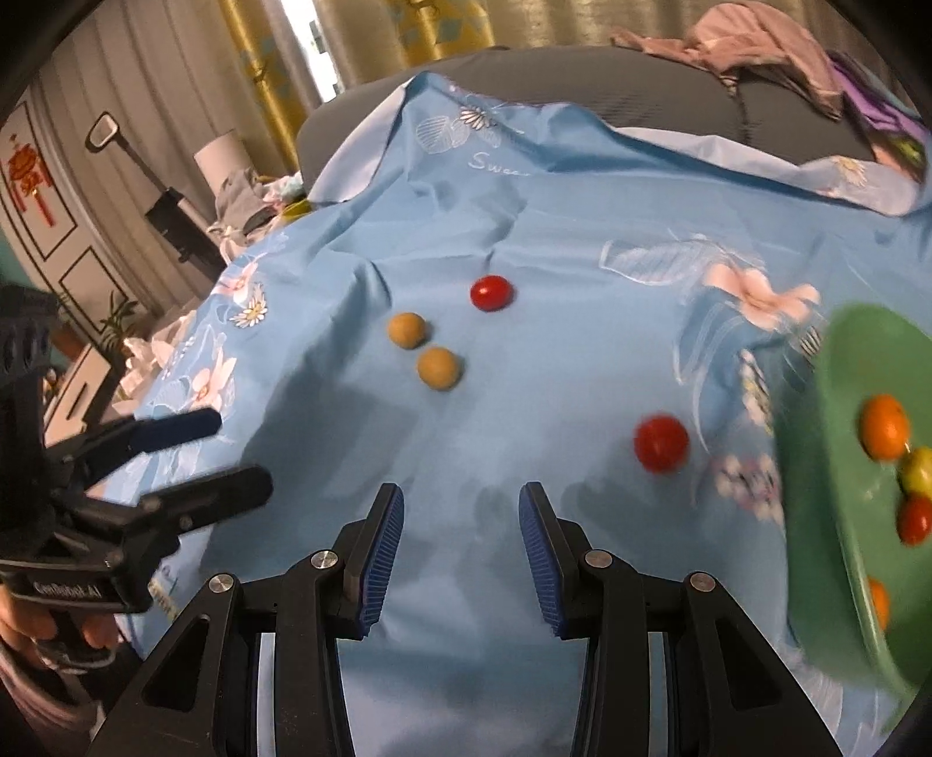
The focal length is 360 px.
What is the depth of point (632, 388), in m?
0.19
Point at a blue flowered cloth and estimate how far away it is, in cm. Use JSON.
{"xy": [681, 285], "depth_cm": 21.0}
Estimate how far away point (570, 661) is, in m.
0.12
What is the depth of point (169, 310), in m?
1.58
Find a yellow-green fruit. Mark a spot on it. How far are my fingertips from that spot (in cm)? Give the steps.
Where the fingertips would meet: at (467, 498), depth ≈ 12.9 cm
Yellow-green fruit: at (406, 329), depth ≈ 24.3 cm
Forward = object depth - fingertip depth = 24.3 - 12.9 = 11.4 cm
Right of the fingertips ≈ -4.1 cm
Down from the fingertips ≈ -8.5 cm
Straight-line distance = sqrt(forward^2 + right^2 + down^2) = sqrt(11.4^2 + (-4.1)^2 + (-8.5)^2) = 14.8 cm
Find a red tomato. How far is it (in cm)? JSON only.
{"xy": [662, 440], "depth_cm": 14.8}
